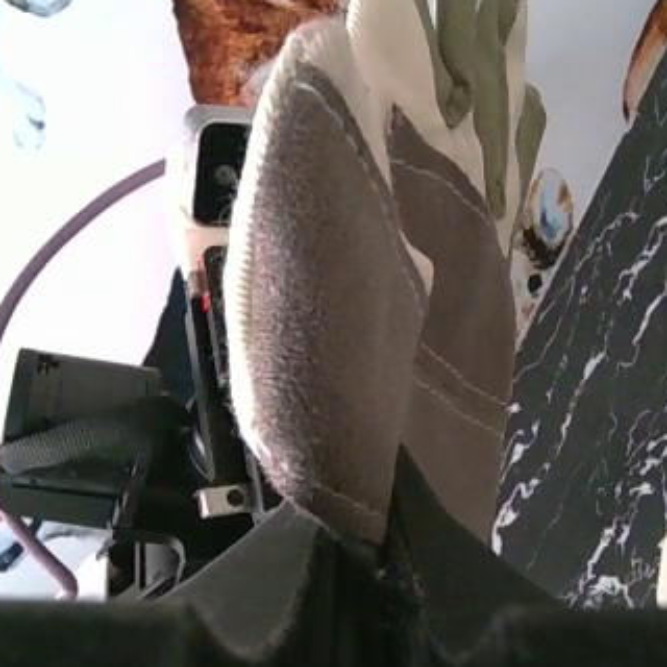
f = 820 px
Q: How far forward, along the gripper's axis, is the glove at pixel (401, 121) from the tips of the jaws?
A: 43 mm
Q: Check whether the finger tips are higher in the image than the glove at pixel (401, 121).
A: no
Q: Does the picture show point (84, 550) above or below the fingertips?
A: below
